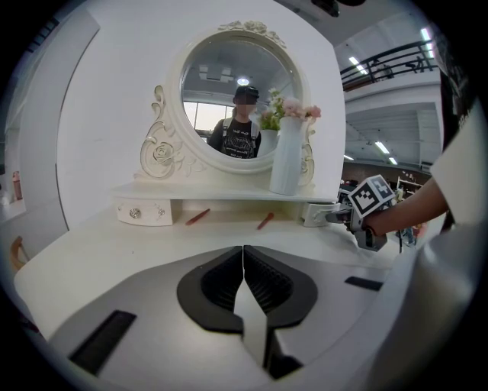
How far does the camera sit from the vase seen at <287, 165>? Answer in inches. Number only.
12.5
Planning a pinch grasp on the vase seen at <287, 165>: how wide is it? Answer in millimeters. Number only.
81
